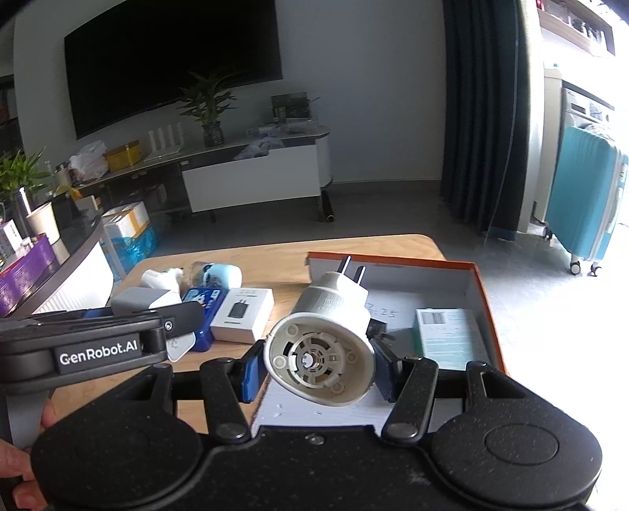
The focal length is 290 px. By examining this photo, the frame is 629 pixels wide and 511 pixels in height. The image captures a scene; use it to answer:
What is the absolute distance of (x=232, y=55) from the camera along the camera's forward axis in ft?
3.608

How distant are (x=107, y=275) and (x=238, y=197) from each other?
2.148 feet

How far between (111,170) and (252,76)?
2.990ft

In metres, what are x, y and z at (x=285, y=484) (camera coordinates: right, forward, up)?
(-0.005, 0.042, -0.037)

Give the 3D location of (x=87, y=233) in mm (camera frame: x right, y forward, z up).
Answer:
(-557, 551, 105)

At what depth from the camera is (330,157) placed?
1.506 m

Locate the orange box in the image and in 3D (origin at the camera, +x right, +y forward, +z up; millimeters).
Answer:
(482, 300), at (181, 283, -26)

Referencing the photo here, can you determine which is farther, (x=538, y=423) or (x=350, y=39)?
(x=350, y=39)

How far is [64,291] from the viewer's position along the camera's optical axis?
0.482m

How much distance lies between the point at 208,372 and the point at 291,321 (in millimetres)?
42

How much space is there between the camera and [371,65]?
3.874 feet

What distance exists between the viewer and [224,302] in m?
0.350

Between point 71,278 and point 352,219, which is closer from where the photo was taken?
point 71,278

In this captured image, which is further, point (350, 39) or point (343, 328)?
point (350, 39)

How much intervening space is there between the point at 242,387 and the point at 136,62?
1771 mm

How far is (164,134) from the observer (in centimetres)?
132.1

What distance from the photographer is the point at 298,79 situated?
48.67 inches

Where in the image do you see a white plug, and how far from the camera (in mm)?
(320, 354), 119 mm

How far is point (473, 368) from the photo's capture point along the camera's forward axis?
8.1 centimetres
